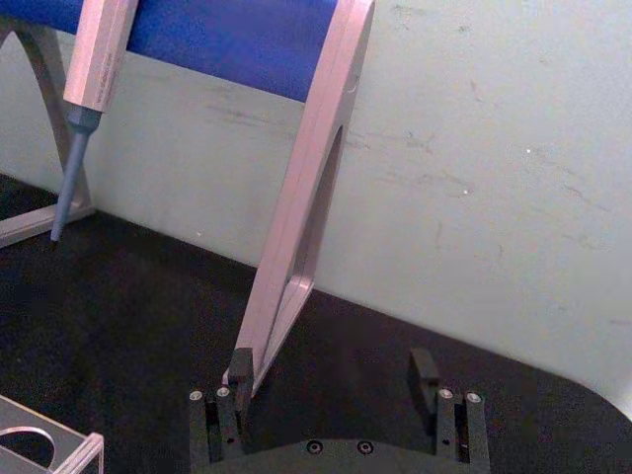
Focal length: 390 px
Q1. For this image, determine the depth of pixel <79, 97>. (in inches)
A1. 9.8 inches

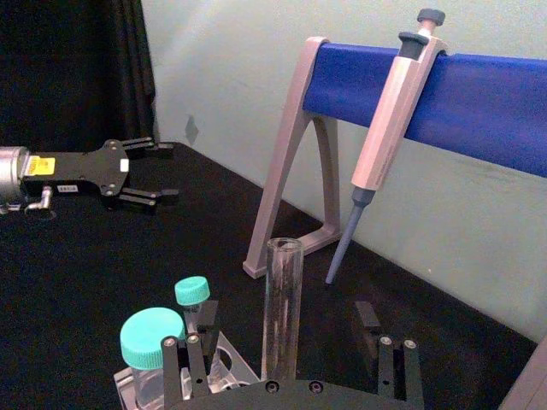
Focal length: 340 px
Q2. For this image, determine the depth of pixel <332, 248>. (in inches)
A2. 19.1 inches

